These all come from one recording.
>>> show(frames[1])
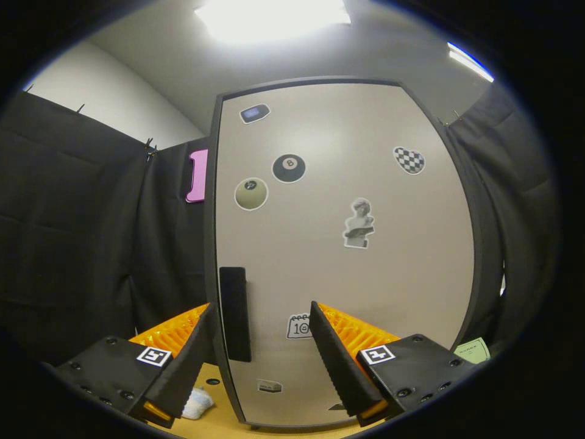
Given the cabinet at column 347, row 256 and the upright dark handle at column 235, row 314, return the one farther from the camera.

the cabinet

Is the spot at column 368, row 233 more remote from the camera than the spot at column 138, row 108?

nope

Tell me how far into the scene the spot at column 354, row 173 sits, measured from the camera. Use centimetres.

23.2 cm

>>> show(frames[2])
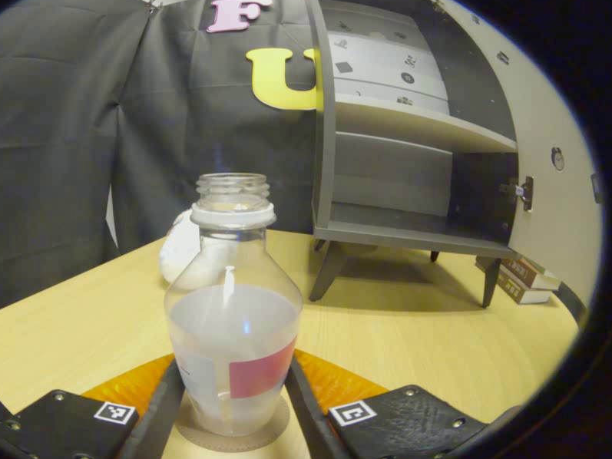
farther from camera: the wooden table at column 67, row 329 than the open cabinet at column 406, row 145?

nope

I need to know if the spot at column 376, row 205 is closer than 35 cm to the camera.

nope

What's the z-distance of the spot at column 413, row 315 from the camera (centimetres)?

34.4 cm

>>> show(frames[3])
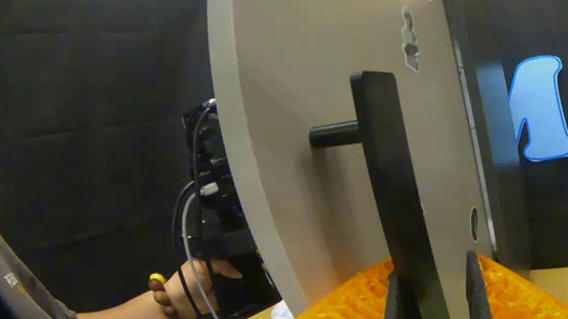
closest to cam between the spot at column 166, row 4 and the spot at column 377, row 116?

the spot at column 377, row 116

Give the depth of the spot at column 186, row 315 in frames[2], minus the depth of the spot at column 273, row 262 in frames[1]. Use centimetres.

-14.0 cm

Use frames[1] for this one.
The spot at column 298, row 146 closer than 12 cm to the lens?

nope

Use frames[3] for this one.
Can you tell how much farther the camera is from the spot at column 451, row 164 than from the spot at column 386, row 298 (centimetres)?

17.4 cm

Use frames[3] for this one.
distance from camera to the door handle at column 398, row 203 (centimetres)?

12.1 cm

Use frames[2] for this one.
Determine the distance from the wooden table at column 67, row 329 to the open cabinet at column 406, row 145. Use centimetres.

71.9 cm

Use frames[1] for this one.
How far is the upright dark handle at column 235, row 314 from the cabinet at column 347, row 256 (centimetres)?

14.4 cm

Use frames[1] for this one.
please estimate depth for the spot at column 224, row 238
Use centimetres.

23.7 cm

